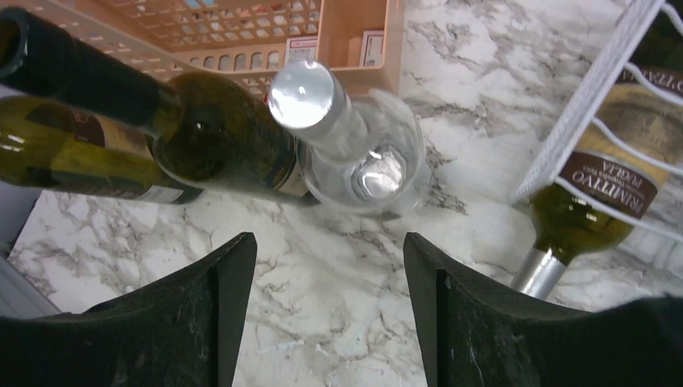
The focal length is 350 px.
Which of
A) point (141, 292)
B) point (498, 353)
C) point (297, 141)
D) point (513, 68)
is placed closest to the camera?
point (498, 353)

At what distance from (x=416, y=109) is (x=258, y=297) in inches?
10.81

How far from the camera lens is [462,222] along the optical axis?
34.8 cm

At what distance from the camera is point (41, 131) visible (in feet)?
0.861

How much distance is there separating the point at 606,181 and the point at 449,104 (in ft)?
0.544

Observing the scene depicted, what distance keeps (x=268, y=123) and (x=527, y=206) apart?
0.254 m

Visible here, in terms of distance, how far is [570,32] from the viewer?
1.117ft

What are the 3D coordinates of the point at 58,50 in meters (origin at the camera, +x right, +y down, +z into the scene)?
(-0.105, -0.054, 0.128)

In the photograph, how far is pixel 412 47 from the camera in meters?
0.384

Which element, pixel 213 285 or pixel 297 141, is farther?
pixel 297 141

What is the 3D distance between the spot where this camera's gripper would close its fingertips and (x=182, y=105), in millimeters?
113

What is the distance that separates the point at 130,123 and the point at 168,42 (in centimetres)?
34.4

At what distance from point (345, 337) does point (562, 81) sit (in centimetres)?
33.7

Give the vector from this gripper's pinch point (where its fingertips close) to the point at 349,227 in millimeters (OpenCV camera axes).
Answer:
(11, 16, 231)

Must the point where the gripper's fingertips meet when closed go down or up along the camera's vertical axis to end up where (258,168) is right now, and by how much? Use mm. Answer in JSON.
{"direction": "up", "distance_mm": 38}

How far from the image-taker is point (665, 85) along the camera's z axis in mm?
242

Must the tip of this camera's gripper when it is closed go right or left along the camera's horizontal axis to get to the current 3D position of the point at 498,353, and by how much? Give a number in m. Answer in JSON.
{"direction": "right", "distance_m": 0.032}

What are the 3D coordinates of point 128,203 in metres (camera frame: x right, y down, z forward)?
(-0.292, 0.011, 0.472)

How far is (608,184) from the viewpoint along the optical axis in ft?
0.802

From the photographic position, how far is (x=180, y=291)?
0.085 metres

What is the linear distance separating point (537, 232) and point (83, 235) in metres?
0.565

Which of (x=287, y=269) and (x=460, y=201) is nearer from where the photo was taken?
(x=460, y=201)

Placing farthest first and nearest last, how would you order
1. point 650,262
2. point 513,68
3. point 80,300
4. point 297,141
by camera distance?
1. point 80,300
2. point 513,68
3. point 650,262
4. point 297,141

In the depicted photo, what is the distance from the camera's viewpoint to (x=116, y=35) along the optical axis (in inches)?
11.18

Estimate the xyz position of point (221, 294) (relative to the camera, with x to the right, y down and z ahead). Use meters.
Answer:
(-0.037, 0.030, 0.106)

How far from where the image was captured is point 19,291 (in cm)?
50.8

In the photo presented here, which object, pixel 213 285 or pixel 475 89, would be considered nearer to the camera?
pixel 213 285
